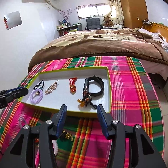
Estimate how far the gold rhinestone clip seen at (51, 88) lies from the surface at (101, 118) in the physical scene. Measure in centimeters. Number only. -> 21
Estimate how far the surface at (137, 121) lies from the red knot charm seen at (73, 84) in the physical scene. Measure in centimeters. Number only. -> 20
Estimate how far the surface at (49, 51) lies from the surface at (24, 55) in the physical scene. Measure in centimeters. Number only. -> 97
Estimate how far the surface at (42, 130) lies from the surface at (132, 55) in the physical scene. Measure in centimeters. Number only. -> 70
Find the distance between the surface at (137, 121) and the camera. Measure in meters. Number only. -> 0.13
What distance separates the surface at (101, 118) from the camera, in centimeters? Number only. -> 9
